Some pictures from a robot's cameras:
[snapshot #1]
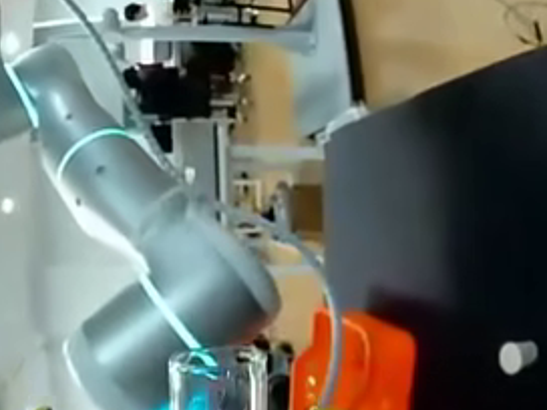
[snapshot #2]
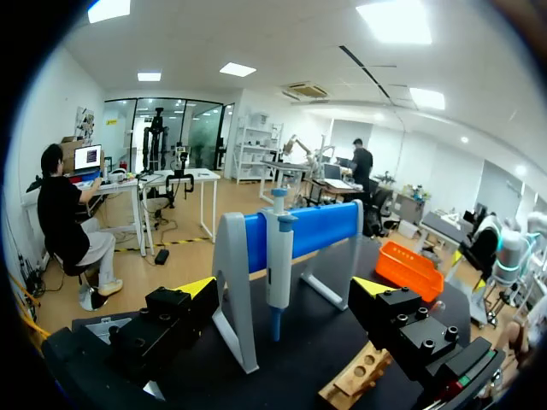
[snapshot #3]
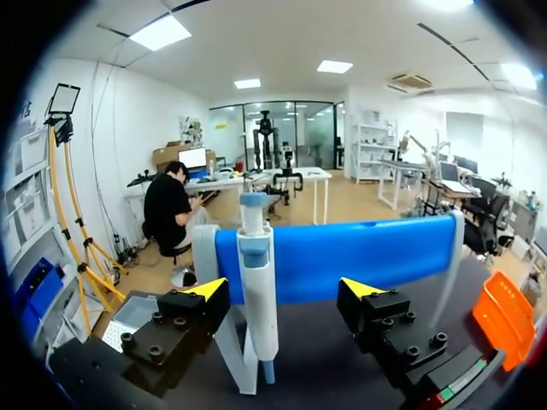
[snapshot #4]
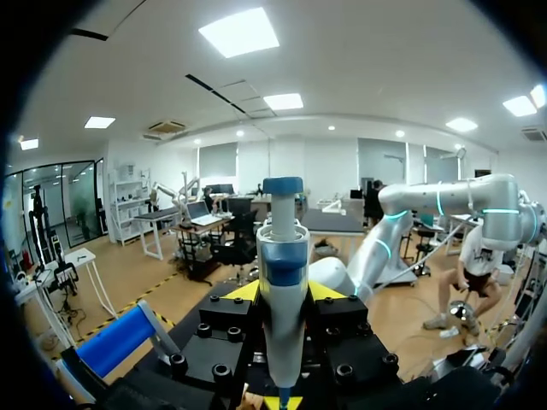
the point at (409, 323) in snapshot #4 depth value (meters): 1.2
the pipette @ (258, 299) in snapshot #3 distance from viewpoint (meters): 0.1
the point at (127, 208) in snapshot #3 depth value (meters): 1.8
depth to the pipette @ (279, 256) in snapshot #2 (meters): 0.2
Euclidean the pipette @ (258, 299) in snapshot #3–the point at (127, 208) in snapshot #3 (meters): 2.7
